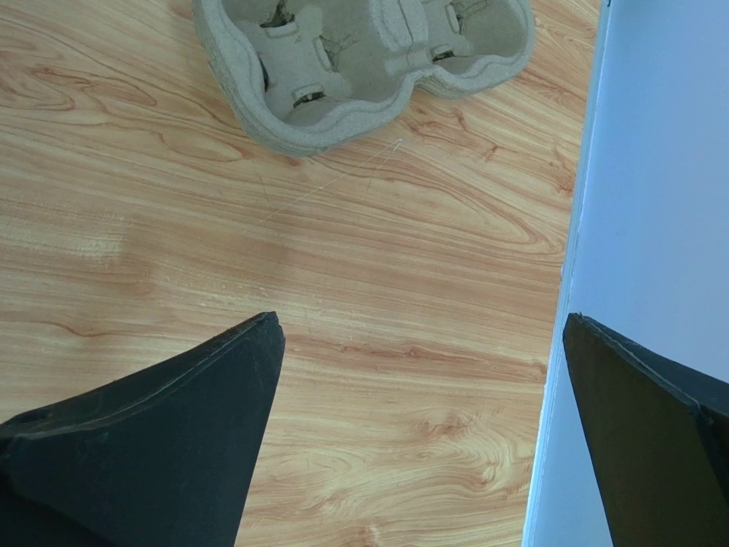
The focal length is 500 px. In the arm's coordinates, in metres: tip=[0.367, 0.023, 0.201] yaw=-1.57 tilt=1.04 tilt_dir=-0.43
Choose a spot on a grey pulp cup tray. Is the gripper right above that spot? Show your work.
Grey pulp cup tray: at (357, 49)
Going straight down, the gripper lands at: (253, 301)
Gap right in the image ≈ 0.046 m
Gap up in the image ≈ 0.148 m
Image right, in the arm's axes = (cos(yaw), sin(yaw)) = (cos(-1.57), sin(-1.57)) = (0.001, -1.000)
Image up, in the arm's axes = (-sin(yaw), cos(yaw)) = (1.000, 0.001)
Move = gap right × image right + gap up × image up = 0.046 × (0.001, -1.000) + 0.148 × (1.000, 0.001) = (0.148, -0.046) m
New position = tip + move = (0.367, 0.023) + (0.148, -0.046) = (0.515, -0.023) m
Distance to move = √(0.148² + (-0.046)²) = 0.155 m
Lined up (within 0.02 m)? 0.155 ≥ 0.02, so no
